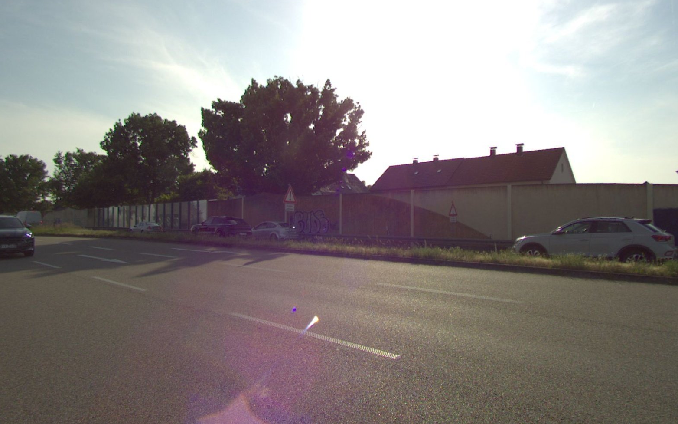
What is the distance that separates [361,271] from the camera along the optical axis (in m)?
11.9

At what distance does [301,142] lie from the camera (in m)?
35.7

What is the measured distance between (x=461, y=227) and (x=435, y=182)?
2694 centimetres

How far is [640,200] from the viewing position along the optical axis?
19.4 m

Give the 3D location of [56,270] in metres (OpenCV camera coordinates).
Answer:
(-8.39, 1.67, 12.59)

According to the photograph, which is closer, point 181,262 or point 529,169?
point 181,262

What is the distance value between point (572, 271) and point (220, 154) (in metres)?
35.6

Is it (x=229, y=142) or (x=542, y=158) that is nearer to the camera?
(x=229, y=142)

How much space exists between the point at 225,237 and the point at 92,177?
230ft

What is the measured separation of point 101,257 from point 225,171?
24.9 metres

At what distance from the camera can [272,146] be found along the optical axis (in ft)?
129

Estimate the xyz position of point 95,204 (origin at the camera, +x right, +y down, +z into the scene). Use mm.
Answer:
(-43262, -1307, 75423)

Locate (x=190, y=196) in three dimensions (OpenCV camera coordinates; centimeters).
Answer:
(-1812, -181, 5238)

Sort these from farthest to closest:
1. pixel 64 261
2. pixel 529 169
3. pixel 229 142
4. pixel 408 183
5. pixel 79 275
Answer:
pixel 408 183
pixel 529 169
pixel 229 142
pixel 64 261
pixel 79 275

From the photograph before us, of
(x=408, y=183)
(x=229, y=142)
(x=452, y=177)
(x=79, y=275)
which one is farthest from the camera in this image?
(x=408, y=183)

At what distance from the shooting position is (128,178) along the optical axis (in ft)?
191

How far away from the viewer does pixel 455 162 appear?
53152mm

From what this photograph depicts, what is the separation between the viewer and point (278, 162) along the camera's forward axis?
120ft

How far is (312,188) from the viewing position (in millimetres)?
42555

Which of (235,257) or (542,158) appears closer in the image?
(235,257)

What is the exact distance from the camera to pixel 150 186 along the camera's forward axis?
6179 cm

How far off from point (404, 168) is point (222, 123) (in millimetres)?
27221

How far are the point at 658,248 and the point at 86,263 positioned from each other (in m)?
17.2
